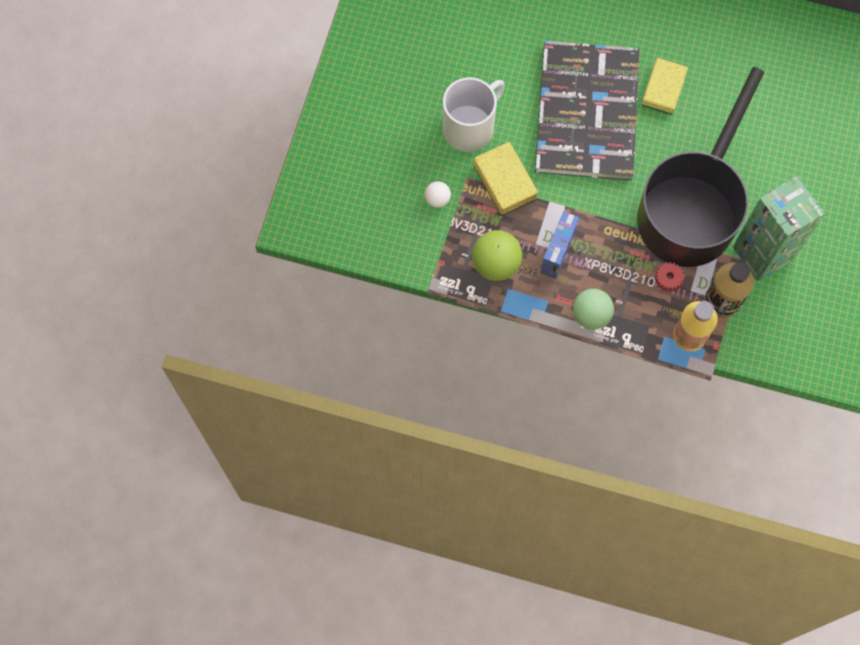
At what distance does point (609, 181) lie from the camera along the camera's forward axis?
2483mm

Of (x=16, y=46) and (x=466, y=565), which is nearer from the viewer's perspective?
(x=466, y=565)

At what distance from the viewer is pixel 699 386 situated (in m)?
3.093

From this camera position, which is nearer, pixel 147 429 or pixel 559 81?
pixel 559 81

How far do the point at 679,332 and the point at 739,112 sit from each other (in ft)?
1.250

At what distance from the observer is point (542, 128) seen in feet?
8.173

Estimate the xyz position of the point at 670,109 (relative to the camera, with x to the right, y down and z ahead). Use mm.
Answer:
(412, -365, 2504)

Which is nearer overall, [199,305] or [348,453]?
[348,453]

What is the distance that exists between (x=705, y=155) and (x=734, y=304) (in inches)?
10.00

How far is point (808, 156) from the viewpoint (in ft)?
8.200

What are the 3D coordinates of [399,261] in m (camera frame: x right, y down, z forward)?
(-0.051, -0.101, 2.435)

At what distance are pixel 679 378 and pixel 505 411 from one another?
0.377 meters

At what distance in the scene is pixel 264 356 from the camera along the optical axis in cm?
310.8

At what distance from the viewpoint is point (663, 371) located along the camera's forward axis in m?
3.103

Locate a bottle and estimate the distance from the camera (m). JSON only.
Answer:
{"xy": [730, 289], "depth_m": 2.305}

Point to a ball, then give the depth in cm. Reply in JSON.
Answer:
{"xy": [593, 309], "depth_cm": 234.2}

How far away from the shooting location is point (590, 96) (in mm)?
2510

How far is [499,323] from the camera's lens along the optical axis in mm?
3134

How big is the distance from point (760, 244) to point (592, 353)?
0.821m
